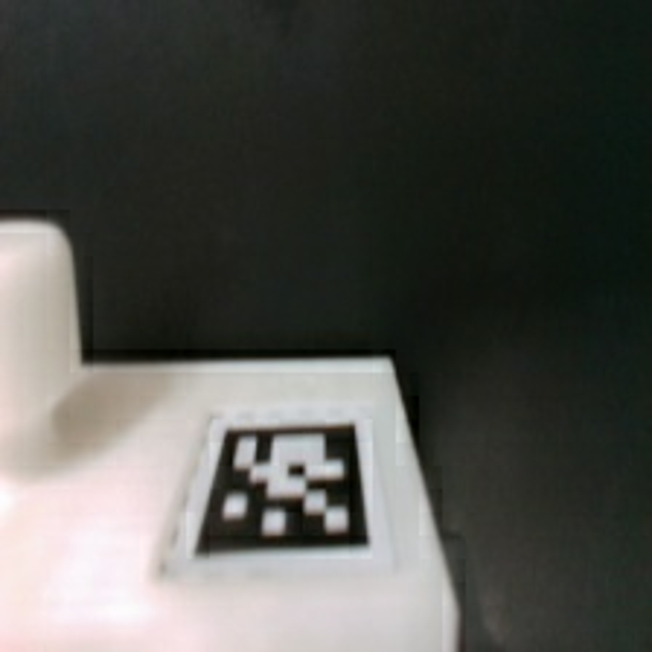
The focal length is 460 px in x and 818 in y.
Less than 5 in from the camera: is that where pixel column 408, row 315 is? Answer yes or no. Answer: Yes.
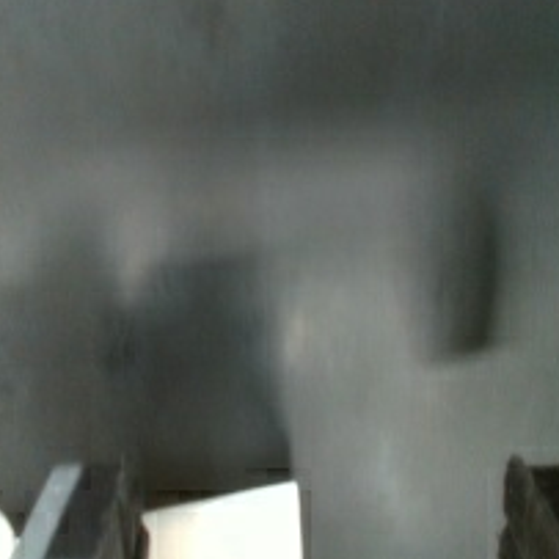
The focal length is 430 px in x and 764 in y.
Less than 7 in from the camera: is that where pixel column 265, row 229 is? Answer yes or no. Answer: Yes.
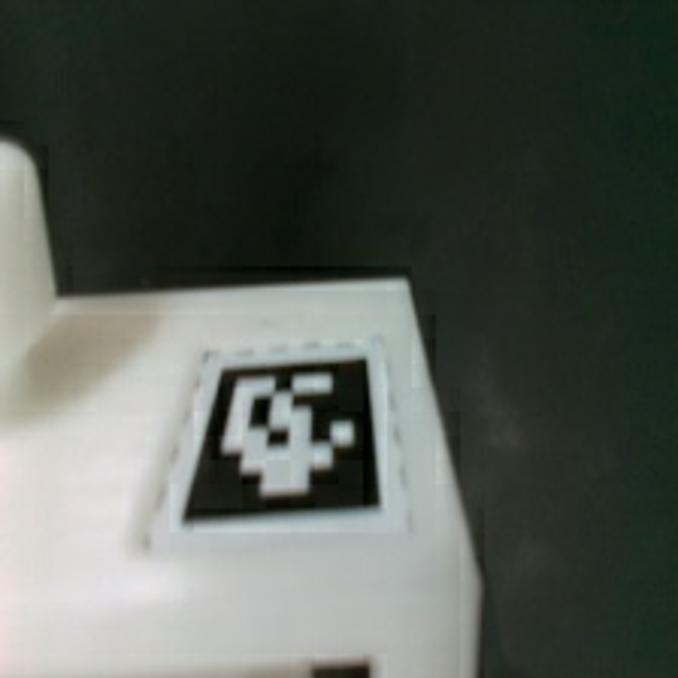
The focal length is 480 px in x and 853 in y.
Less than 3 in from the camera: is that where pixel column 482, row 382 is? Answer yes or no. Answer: No.
